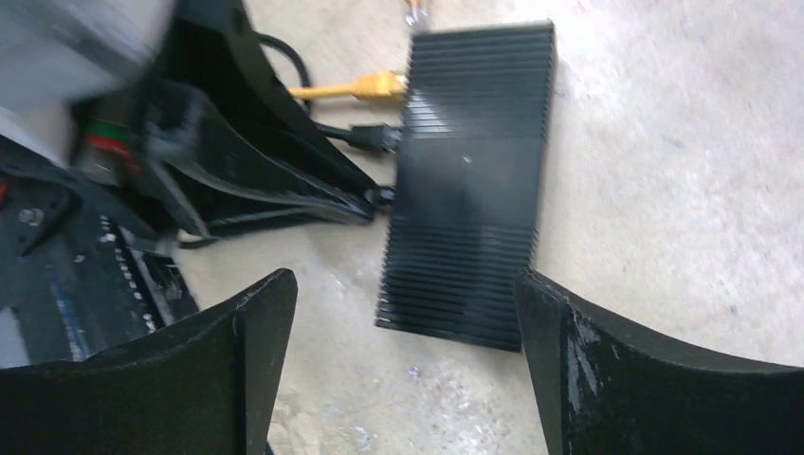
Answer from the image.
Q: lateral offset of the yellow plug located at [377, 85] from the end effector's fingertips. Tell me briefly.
0.6 inches to the left.
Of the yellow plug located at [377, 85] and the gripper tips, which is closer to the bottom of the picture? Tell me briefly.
The gripper tips are nearer the bottom of the picture than the yellow plug located at [377, 85].
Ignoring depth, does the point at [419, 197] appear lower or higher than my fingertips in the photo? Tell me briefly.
The point at [419, 197] is higher in the photo.
